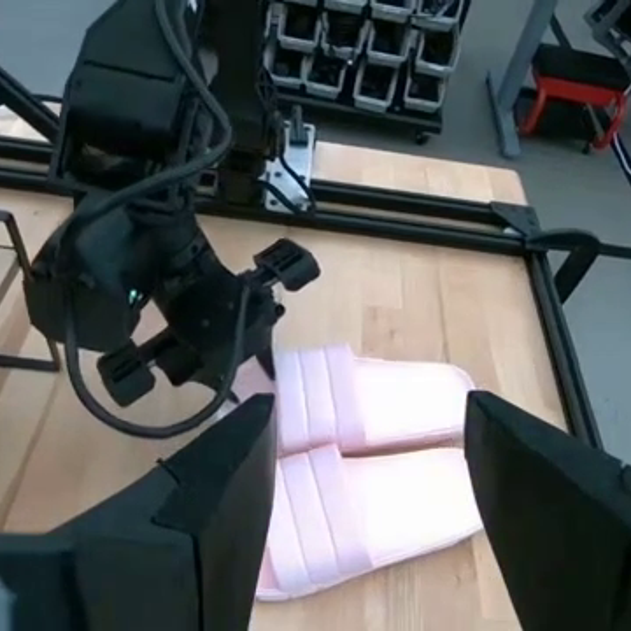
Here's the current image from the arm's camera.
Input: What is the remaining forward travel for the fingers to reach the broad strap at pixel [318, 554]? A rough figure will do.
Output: Around 9 inches.
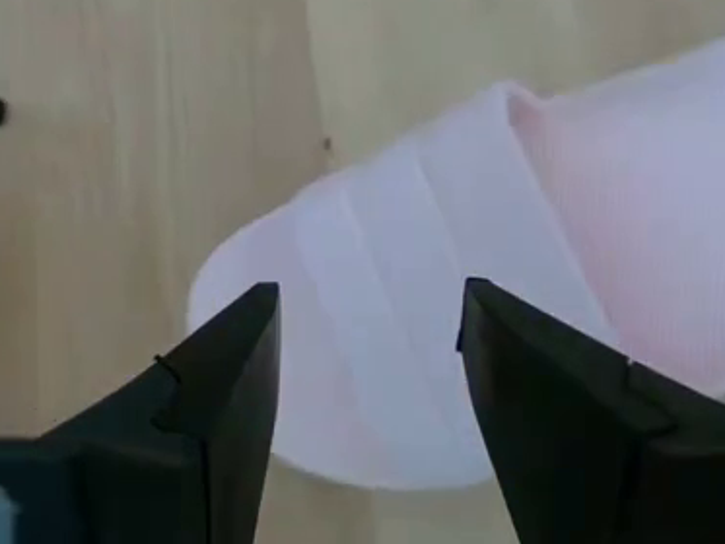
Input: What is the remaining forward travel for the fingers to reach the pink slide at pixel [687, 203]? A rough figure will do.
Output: Around 2 inches.
